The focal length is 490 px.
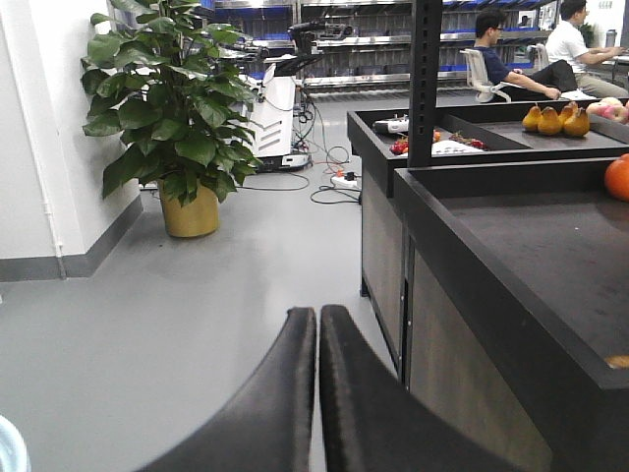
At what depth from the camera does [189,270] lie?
2323mm

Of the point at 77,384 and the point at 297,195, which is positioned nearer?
the point at 77,384

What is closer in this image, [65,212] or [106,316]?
[106,316]

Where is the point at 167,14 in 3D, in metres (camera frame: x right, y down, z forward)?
(-0.691, -0.991, 2.340)

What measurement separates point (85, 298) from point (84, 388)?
63.4 cm

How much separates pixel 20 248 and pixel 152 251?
59.0cm

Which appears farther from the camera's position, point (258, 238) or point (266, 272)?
point (258, 238)

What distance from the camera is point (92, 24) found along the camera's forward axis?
247.8 centimetres

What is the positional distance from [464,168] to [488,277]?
51.3 centimetres

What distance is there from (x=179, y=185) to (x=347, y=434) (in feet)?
8.223

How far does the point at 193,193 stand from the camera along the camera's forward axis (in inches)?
97.60

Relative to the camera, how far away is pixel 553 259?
2.640ft

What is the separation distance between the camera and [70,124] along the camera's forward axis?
218.7 centimetres

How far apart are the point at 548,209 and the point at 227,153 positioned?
1770 millimetres

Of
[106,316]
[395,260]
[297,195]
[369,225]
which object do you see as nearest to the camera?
[395,260]

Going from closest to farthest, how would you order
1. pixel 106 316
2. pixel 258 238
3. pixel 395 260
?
pixel 395 260 → pixel 106 316 → pixel 258 238

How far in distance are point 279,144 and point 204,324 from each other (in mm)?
2156

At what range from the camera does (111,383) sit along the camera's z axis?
5.195 feet

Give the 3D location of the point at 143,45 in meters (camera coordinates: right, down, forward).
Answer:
(-0.786, -0.821, 2.287)

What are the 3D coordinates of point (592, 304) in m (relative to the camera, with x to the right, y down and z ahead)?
(0.383, 0.114, 0.670)

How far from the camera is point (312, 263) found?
2377 mm

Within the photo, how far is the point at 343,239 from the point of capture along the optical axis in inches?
103.98

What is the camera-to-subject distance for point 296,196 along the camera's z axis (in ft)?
10.990
